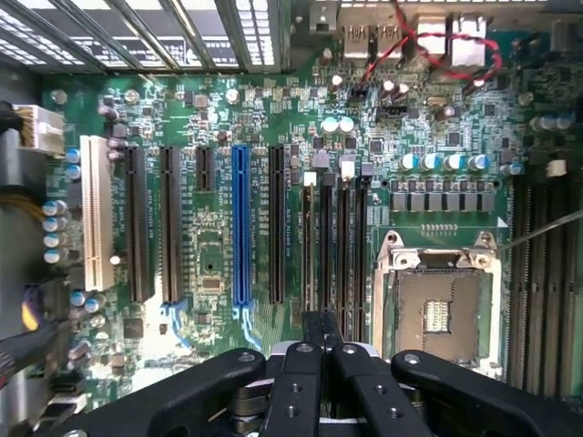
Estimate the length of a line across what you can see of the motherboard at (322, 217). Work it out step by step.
True size ≈ 27.4 cm
Opposite edges: (48, 237), (515, 204)
Size in the image = √((515 − 48)² + (237 − 204)²) = 468 px
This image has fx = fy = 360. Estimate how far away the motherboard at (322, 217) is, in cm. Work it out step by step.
Distance = focal length × true size / size in the image = 360 × 27.4 / 468 = 21.1 cm
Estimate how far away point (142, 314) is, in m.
0.215
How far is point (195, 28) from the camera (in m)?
0.158
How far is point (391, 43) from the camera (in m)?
0.190
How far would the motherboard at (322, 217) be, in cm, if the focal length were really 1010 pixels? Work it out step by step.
Distance = focal length × true size / size in the image = 1010 × 27.4 / 468 = 59.1 cm
